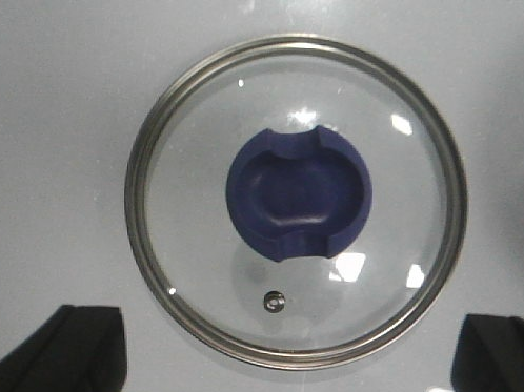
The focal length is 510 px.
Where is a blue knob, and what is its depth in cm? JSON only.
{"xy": [298, 186], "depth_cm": 22.2}
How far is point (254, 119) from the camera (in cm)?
27.1
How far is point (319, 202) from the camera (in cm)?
22.1
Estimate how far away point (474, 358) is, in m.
0.095
